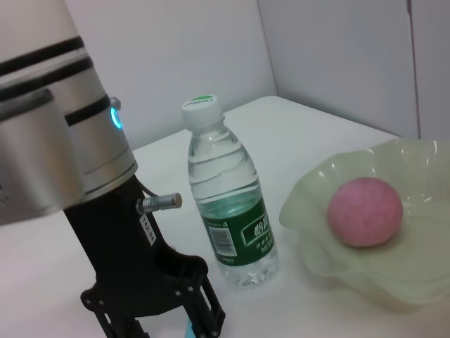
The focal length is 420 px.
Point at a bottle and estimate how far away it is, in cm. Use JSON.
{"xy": [223, 181], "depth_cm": 35.5}
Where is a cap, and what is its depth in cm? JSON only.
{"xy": [202, 112], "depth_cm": 33.3}
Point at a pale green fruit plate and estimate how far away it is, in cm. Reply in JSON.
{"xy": [406, 269], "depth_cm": 37.2}
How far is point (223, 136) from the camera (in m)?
0.353
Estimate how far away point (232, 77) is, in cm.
86.5
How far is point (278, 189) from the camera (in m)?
0.543
